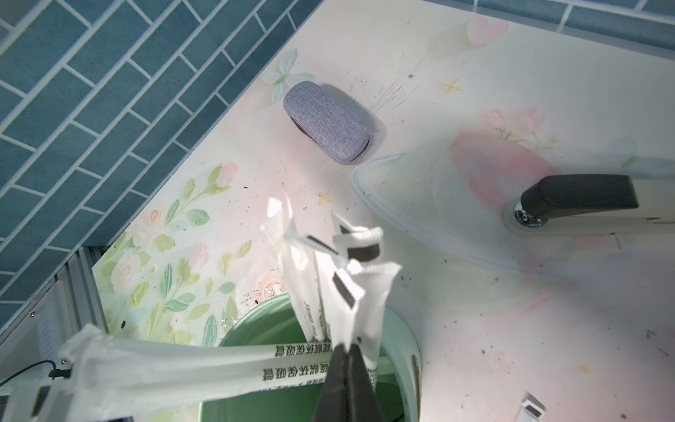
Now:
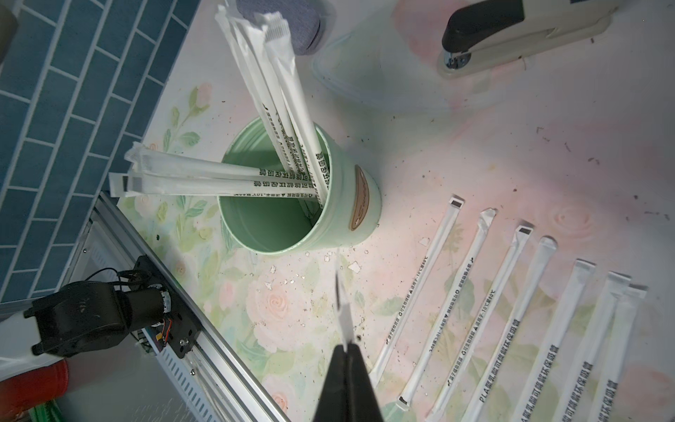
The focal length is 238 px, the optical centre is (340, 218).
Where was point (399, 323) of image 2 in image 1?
out of view
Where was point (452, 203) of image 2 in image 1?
[528, 408]
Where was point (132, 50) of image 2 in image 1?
[166, 117]
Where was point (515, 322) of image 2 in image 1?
out of view
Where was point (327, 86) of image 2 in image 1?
[366, 202]
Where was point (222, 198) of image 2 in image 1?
[208, 401]
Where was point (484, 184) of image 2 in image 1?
[574, 392]
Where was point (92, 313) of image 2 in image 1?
moved
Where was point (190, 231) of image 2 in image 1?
[163, 329]
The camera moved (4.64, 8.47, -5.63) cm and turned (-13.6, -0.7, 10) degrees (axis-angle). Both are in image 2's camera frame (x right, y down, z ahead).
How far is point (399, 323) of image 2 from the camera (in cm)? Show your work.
Match in image 1: out of view, so can't triangulate
Estimated depth: about 29.2 cm
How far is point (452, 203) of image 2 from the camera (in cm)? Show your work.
Match in image 1: (528, 408)
Lens distortion: small, but non-square pixels can throw off triangulation
Estimated depth: about 27.8 cm
